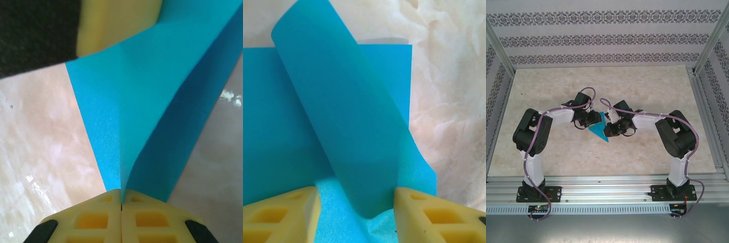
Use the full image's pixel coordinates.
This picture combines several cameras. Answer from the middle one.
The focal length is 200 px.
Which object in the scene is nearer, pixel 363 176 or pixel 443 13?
pixel 363 176

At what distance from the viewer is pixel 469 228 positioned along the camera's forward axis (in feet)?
0.20

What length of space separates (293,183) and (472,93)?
0.14 metres

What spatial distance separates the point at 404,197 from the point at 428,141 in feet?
0.20

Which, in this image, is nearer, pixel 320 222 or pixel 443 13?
pixel 320 222

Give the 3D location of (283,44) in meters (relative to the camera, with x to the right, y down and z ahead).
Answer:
(-0.028, -0.026, 0.066)

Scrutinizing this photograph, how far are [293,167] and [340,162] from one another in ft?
0.06

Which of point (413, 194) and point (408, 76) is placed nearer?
point (413, 194)

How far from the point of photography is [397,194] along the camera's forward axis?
0.09m

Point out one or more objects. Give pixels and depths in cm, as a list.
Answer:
- worktop (463, 101): 14.6 cm

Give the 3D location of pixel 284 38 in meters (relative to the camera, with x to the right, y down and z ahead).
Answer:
(-0.027, -0.028, 0.066)

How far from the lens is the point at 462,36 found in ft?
0.42

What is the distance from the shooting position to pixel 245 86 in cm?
6.5

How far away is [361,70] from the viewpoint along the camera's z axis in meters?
0.08

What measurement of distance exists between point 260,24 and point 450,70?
110 mm

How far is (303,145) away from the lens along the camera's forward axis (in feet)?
0.27

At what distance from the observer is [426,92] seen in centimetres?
12.0

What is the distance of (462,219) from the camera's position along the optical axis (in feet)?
0.21
